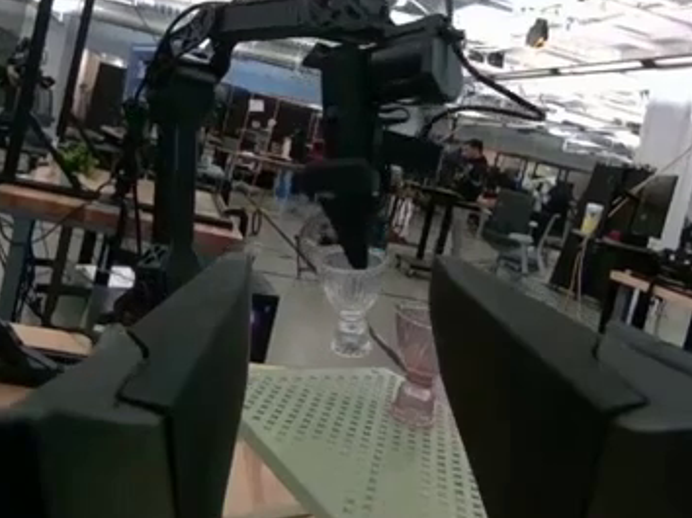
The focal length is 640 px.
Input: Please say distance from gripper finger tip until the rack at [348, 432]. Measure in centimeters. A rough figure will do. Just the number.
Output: 40
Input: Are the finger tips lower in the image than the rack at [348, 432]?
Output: no
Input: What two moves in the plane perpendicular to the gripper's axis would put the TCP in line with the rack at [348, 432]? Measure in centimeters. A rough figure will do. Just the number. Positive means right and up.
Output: [3, -29]
